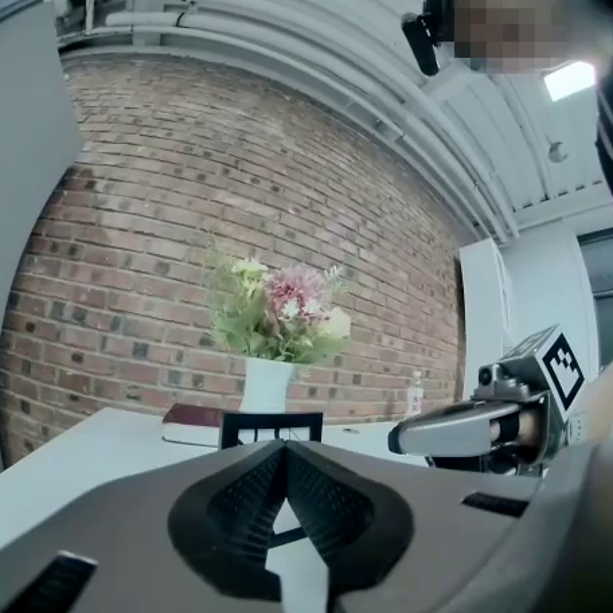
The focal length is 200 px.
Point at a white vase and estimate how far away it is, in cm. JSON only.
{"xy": [266, 383], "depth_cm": 21.1}
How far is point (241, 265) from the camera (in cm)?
21.6
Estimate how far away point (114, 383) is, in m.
0.433
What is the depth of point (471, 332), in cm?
108.8
